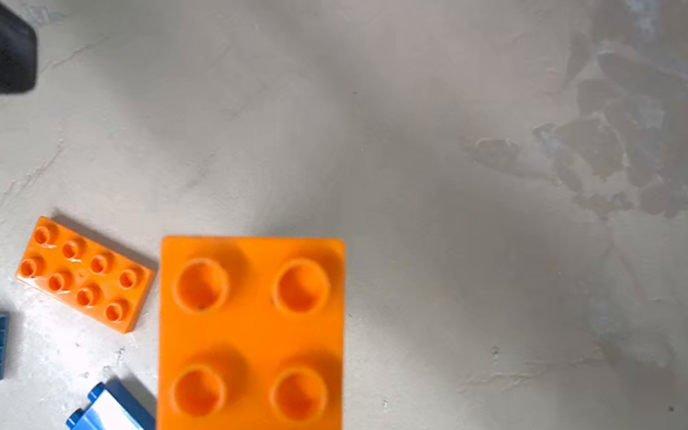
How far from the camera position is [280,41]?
0.244 metres

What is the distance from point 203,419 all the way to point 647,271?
228 mm

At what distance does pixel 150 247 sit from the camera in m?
0.225

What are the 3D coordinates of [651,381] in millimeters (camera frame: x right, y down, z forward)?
(132, 70, 239)

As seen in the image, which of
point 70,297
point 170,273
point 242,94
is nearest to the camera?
point 170,273

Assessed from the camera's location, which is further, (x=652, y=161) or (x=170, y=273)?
(x=652, y=161)

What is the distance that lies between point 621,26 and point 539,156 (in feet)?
0.223

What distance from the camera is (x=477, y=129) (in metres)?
0.247

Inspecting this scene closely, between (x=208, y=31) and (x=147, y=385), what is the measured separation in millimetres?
171

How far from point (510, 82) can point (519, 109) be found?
0.013 m

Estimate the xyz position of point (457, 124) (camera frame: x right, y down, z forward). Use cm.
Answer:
(5.1, -3.9, 24.6)

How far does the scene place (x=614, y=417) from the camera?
23.5cm

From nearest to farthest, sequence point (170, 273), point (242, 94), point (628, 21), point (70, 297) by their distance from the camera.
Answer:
point (170, 273) < point (70, 297) < point (242, 94) < point (628, 21)

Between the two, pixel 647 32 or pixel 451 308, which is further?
pixel 647 32

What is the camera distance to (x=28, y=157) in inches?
8.86

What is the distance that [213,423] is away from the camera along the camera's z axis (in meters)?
0.080

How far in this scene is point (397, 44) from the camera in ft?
0.817

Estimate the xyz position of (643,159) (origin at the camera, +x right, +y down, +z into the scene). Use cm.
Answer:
(13.1, -2.2, 25.2)

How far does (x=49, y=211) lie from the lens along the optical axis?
0.223m

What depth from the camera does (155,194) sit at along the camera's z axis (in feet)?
0.751

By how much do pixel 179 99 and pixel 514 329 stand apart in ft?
0.627

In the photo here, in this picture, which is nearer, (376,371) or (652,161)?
(376,371)

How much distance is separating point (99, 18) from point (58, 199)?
9.2 centimetres
